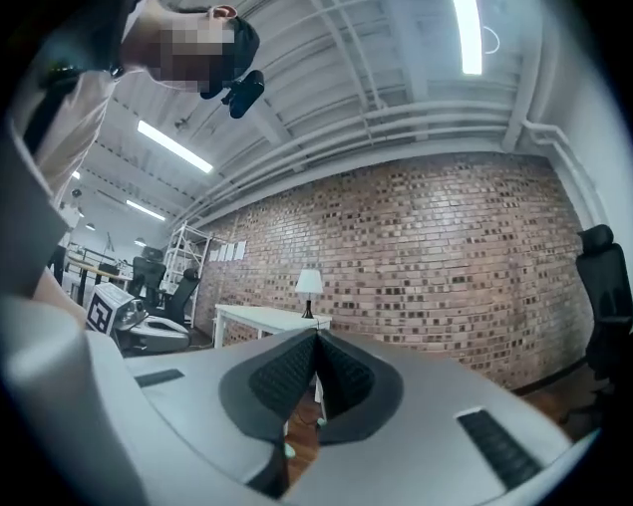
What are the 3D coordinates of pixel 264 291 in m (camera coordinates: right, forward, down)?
(-0.581, 1.617, 0.433)

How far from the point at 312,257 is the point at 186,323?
2.73m

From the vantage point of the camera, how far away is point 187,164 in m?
1.97

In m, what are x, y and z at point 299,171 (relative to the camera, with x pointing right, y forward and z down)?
(-0.242, 1.970, -1.155)

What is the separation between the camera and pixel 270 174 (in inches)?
73.54

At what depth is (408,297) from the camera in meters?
0.99

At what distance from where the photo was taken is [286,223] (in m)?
1.77

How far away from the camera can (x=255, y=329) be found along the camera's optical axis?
59.20 inches

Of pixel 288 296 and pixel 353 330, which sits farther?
pixel 288 296

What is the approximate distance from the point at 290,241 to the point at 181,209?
11.106 ft

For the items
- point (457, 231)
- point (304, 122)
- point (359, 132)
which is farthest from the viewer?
point (304, 122)

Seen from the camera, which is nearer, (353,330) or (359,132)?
(353,330)

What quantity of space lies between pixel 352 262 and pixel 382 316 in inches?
19.65

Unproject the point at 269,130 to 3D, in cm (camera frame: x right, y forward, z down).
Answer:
(-52.9, 136.5, -137.0)

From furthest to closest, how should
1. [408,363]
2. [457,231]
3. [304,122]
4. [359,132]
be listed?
[304,122] → [359,132] → [457,231] → [408,363]

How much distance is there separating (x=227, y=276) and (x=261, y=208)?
112.6 cm

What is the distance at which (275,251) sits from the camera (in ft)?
5.63

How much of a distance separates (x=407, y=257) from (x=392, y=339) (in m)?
0.63

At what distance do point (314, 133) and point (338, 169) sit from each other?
50.3 centimetres

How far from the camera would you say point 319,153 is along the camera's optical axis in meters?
1.65

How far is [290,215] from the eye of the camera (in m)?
1.79

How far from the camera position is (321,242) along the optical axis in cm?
147.5

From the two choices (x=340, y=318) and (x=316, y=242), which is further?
(x=316, y=242)
